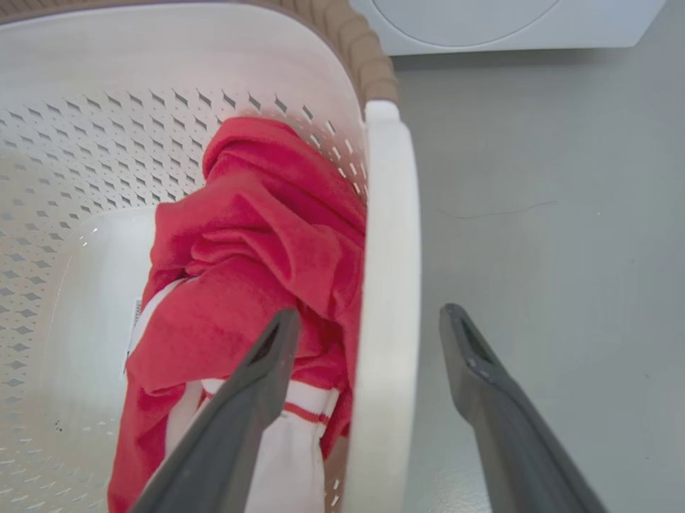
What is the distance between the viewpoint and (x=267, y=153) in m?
0.15

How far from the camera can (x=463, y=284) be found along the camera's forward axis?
0.711ft

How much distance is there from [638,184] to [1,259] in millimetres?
404

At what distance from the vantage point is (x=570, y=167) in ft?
0.70

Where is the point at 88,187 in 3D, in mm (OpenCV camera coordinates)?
(-163, -45, 230)

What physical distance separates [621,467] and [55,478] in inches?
13.37

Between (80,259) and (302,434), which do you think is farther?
(80,259)

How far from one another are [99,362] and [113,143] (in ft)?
0.51

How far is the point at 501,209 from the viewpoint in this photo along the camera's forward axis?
220 mm

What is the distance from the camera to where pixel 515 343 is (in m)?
0.21

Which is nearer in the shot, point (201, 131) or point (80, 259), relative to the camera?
point (201, 131)

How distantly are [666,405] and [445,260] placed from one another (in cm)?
14.9

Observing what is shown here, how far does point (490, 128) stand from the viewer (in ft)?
0.75

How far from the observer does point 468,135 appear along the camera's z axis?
0.23 metres

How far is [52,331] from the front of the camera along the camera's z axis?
0.821 ft

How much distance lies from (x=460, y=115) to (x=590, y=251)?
0.12 metres

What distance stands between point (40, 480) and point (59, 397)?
5.2cm

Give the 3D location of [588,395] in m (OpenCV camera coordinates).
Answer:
(0.142, 0.081, 0.192)

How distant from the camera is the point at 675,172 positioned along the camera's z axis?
0.657 feet

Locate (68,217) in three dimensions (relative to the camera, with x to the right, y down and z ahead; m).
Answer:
(-0.186, -0.027, 0.244)

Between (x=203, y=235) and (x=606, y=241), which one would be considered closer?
(x=203, y=235)
